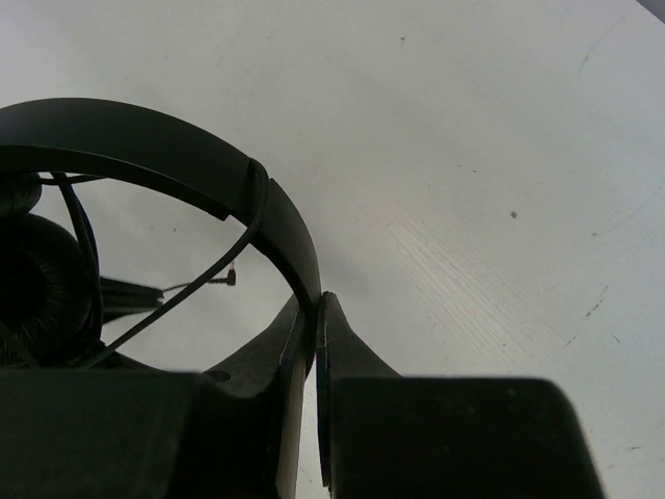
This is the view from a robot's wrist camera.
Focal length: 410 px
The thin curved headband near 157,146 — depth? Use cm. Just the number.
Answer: 9.1
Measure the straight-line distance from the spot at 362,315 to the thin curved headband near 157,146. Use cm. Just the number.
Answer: 33.3
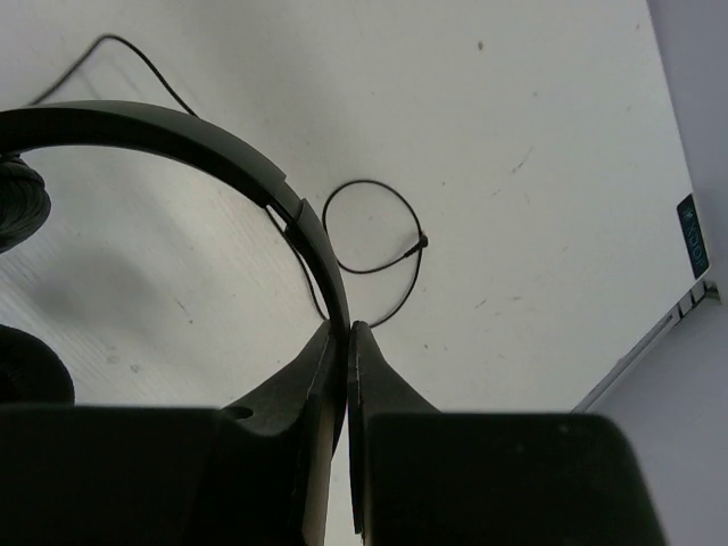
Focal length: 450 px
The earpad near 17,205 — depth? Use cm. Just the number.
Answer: 12.9
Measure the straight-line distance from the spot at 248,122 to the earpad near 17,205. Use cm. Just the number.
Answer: 20.9
